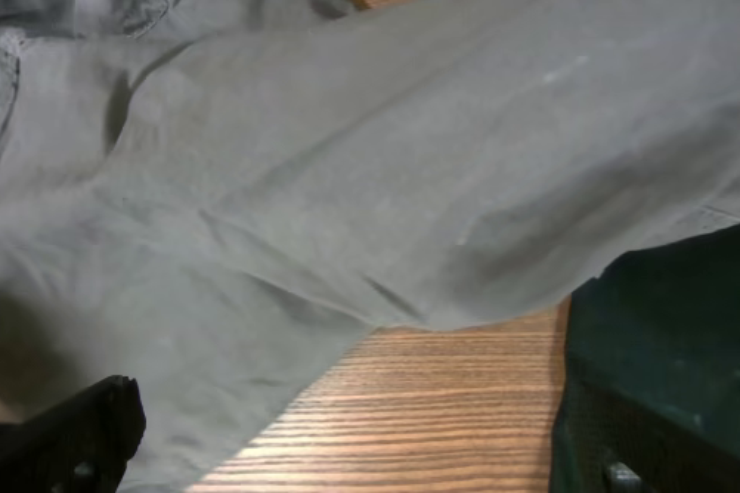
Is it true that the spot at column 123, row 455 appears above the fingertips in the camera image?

no

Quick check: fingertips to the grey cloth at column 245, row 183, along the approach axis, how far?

0.155 meters

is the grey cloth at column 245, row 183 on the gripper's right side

no

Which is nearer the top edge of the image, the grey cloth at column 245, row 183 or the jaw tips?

the grey cloth at column 245, row 183

